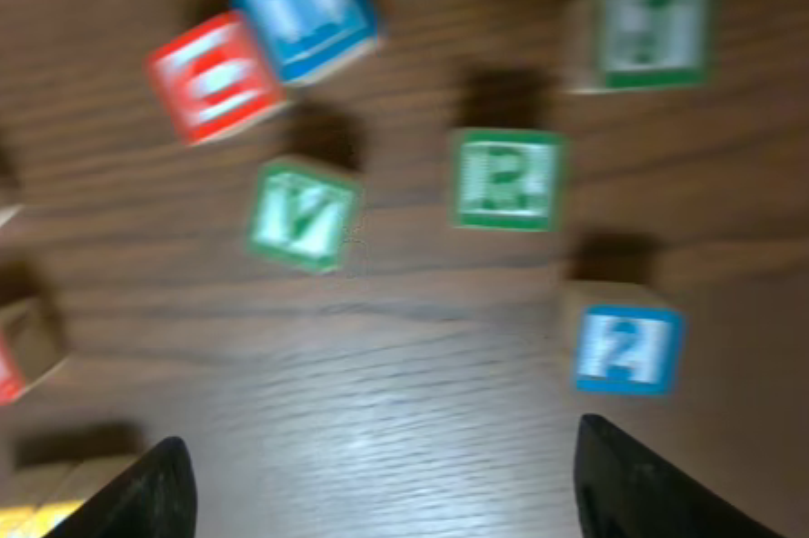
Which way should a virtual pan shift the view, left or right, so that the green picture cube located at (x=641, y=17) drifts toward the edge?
left
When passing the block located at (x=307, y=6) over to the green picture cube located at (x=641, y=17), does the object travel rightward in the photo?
yes
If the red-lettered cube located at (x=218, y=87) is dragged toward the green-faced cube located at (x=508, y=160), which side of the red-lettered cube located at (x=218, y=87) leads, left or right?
right
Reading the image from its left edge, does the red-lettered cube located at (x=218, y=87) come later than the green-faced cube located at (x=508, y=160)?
no
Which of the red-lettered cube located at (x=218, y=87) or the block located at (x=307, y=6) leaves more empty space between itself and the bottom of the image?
the block
